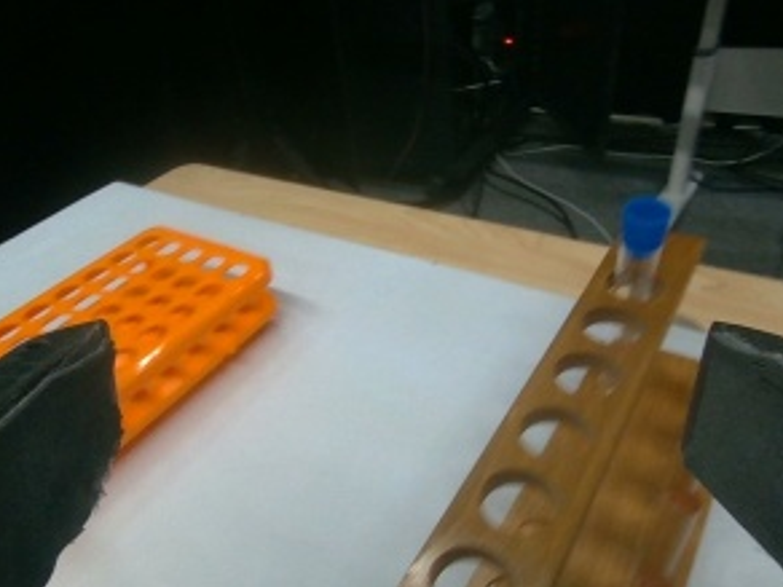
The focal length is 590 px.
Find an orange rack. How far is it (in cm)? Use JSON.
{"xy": [175, 290], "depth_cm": 36.2}
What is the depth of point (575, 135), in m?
1.724
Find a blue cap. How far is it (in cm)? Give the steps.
Position in the image: (647, 210)
Opposite edges: (646, 197), (646, 255)
Apparent size = 255 − 197 = 58 px
Real size ≈ 2.3 cm
Depth = focal length × real size / apparent size = 590 × 2.3 / 58 = 23.4 cm
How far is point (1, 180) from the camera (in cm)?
112.4
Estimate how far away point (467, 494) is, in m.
0.177
